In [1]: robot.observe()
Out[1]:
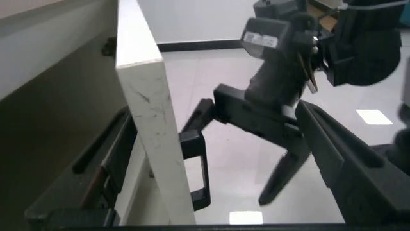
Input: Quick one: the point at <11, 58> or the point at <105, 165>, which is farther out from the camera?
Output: the point at <11, 58>
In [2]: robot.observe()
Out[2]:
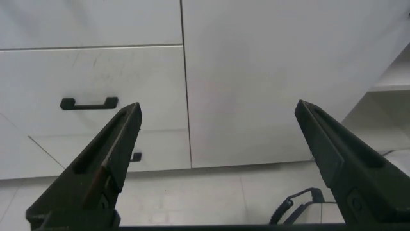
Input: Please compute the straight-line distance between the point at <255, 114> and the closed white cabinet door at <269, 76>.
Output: 4.3 inches
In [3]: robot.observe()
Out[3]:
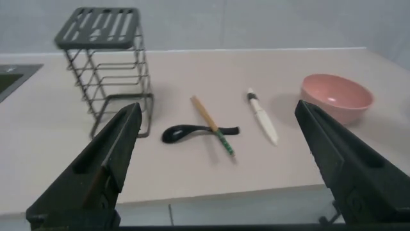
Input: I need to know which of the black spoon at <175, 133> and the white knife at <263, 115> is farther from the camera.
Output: the white knife
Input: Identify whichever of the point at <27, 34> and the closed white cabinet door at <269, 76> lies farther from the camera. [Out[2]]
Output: the closed white cabinet door at <269, 76>
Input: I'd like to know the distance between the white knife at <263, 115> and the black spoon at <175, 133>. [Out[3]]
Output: 8.3 inches
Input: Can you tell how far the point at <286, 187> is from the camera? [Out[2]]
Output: 28.7 inches
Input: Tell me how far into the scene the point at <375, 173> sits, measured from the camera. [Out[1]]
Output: 2.8 inches
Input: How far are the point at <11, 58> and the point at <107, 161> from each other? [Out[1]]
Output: 7.7 inches
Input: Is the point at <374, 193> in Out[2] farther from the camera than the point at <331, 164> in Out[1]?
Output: nope
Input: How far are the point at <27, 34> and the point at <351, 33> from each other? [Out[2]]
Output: 19.4 inches
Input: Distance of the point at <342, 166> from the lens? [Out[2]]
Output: 3.3 inches
